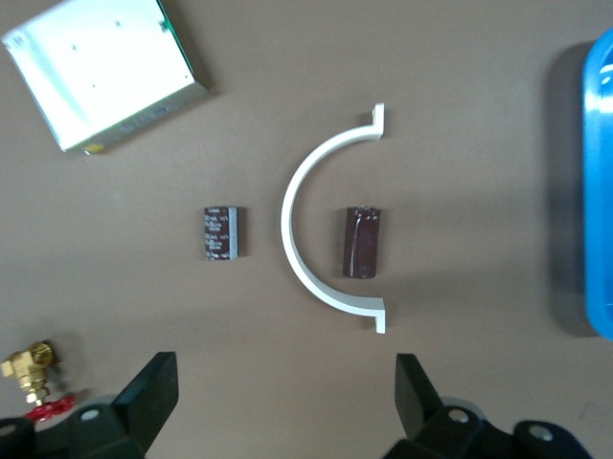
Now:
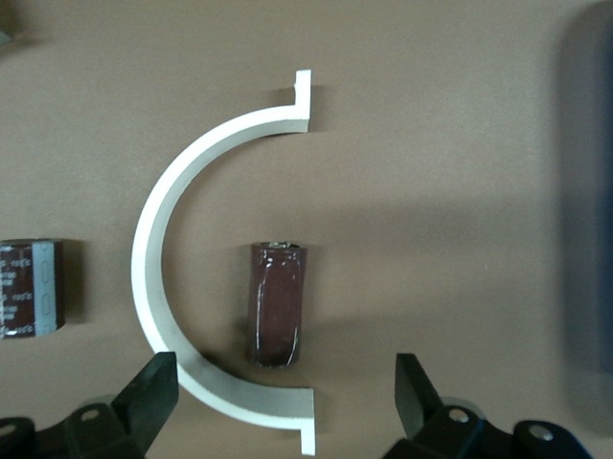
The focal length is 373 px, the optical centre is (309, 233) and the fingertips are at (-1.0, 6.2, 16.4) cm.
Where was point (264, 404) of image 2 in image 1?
[353, 302]
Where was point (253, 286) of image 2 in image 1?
[346, 234]
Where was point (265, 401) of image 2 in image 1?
[354, 301]
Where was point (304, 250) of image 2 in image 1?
[378, 210]
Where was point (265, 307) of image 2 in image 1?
[357, 243]
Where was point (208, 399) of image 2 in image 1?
[321, 296]
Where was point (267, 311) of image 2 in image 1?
[358, 245]
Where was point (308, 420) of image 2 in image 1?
[381, 311]
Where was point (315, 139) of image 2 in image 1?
[384, 143]
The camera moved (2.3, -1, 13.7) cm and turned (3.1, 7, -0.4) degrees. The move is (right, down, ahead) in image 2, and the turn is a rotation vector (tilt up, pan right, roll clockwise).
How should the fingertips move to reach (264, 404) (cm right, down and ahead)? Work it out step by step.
In image 1: (353, 302)
Lens distortion: small
Corrected for the turn = (353, 302) rotated by (-3.1, -7, 0.4) degrees = (307, 323)
Parallax in y = 323 − 404 = -81 px
Pixels from centre = 323 − 233 = 90 px
Depth = (focal length × move down − pixels from centre × move ahead) / parallax = (373 × (-1) − 90 × 13.7) / (-81) = (-373 − 1233) / (-81) = -1606 / (-81) = 19.8 cm
Right of the camera = (x − centre x) × depth / focal length = (264 − 309) × 19.8 / 373 = -2.4 cm
Down from the camera = (y − centre y) × depth / focal length = (404 − 233) × 19.8 / 373 = 9.1 cm
From the fingertips = (right, down, depth) − fingertips = (-2.4, 9.1, 19.8) − (-1.0, 6.2, 16.4) = (-1.4, 2.9, 3.4) cm
Would closing now pinch that exact spot? no
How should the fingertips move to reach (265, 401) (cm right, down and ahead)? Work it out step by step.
In image 1: (354, 301)
Lens distortion: small
Corrected for the turn = (354, 301) rotated by (-3.1, -7, 0.4) degrees = (308, 322)
Parallax in y = 322 − 401 = -79 px
Pixels from centre = 322 − 233 = 89 px
Depth = (focal length × move down − pixels from centre × move ahead) / parallax = (373 × (-1) − 89 × 13.7) / (-79) = (-373 − 1219.3) / (-79) = -1592.3 / (-79) = 20.2 cm
Right of the camera = (x − centre x) × depth / focal length = (265 − 309) × 20.2 / 373 = -2.4 cm
Down from the camera = (y − centre y) × depth / focal length = (401 − 233) × 20.2 / 373 = 9.1 cm
From the fingertips = (right, down, depth) − fingertips = (-2.4, 9.1, 20.2) − (-1.0, 6.2, 16.4) = (-1.4, 2.9, 3.8) cm
Would closing now pinch that exact spot? no
